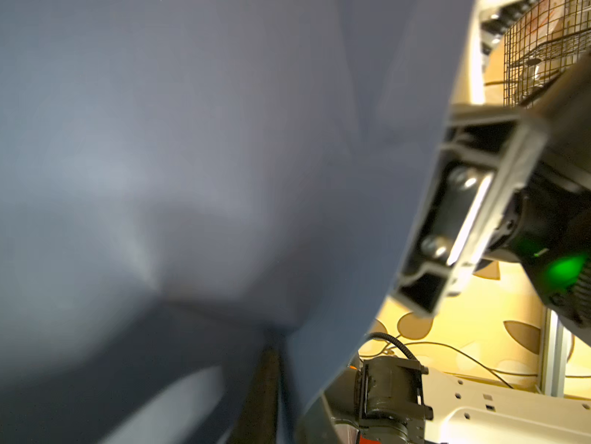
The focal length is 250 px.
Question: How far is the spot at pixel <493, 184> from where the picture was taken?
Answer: around 8.1 centimeters

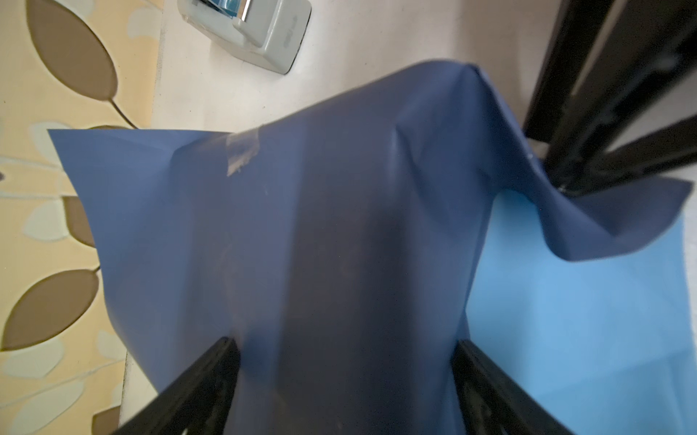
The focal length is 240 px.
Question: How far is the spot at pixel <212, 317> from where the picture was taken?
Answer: around 10.6 centimeters

